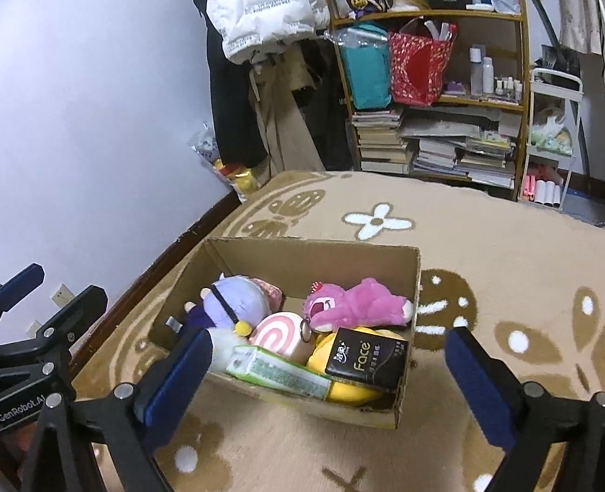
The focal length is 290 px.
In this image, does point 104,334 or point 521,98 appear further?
point 104,334

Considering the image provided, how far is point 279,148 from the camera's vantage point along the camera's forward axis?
3.900 ft

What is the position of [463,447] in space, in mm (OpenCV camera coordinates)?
(146, 192, 192)

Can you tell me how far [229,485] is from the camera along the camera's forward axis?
22.2 cm

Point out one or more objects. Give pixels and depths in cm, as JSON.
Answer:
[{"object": "box", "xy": [316, 260], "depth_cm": 29.7}, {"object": "rug", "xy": [517, 255], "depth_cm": 32.1}]

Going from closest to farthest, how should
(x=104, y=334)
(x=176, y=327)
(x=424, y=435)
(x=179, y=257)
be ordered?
(x=424, y=435) → (x=176, y=327) → (x=104, y=334) → (x=179, y=257)

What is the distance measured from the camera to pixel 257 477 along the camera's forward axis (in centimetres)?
22.6

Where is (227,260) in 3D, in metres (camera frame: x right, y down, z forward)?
(-0.094, 0.018, 0.357)

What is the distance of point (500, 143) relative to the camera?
33.02 inches

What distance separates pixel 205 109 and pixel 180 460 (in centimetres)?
129.1

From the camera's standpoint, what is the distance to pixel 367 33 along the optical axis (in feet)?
2.56

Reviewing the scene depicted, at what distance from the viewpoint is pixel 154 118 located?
1006 mm

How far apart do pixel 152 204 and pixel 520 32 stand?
1.62 meters

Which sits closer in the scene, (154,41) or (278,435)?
(278,435)

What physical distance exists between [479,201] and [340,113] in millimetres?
874

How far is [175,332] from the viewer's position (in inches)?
11.44

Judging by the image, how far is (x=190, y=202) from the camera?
127.9 cm

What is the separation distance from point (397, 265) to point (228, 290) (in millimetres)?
174
